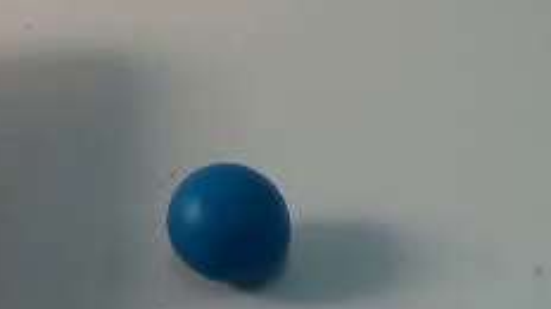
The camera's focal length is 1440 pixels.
The ball: how wide? Round it.
4 cm
